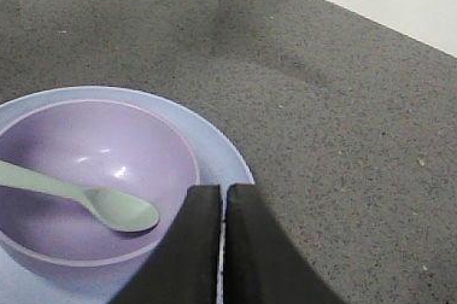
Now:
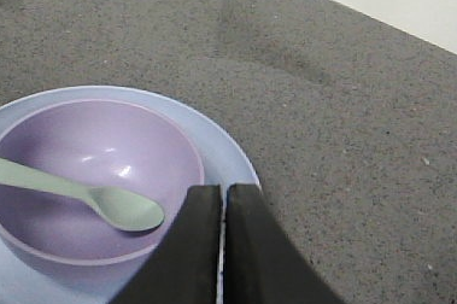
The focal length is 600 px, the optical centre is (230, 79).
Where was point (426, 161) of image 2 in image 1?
[421, 162]
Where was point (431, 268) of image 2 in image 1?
[426, 269]
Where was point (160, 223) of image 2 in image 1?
[156, 224]
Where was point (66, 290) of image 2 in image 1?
[61, 291]
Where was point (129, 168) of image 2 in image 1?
[124, 169]
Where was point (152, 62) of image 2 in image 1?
[148, 62]
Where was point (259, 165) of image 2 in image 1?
[255, 166]
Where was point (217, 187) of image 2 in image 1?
on the gripper
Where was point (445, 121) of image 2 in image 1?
[440, 122]
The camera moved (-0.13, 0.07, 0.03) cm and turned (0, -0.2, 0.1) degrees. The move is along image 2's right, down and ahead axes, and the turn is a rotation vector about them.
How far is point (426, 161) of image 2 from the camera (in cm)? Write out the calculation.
Match in image 1: (421, 162)
Lens distortion: small
With the camera's turn undone = (421, 162) rotated by (0, 0.2, -0.1) degrees = (423, 162)
Disparity in x = 423 - 426 = -3 px, too small to triangulate
Depth by eye ≈ 51.1 cm
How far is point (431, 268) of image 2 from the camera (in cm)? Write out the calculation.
Match in image 1: (426, 269)
Lens distortion: small
With the camera's turn undone = (426, 269) rotated by (0, 0.2, -0.1) degrees = (429, 269)
Disparity in x = 429 - 431 = -2 px, too small to triangulate
Depth by eye ≈ 42.5 cm
